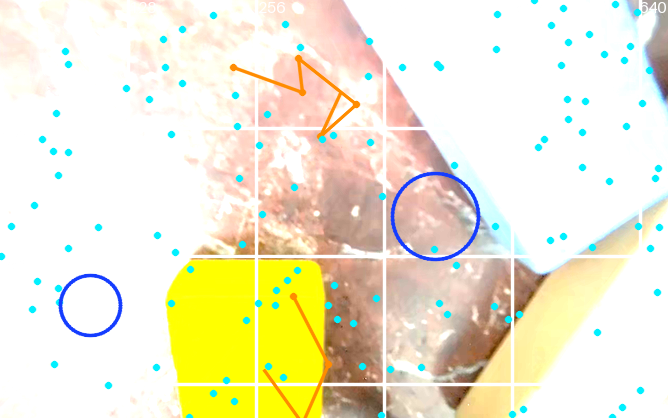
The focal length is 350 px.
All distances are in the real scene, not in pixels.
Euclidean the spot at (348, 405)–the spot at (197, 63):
85mm
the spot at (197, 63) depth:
65mm
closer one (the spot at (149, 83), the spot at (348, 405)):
the spot at (149, 83)
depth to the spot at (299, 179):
74mm
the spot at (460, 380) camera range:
96mm
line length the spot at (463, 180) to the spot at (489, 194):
8mm
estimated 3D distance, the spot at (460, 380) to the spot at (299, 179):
66mm
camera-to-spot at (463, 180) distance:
74mm
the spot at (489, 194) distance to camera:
66mm
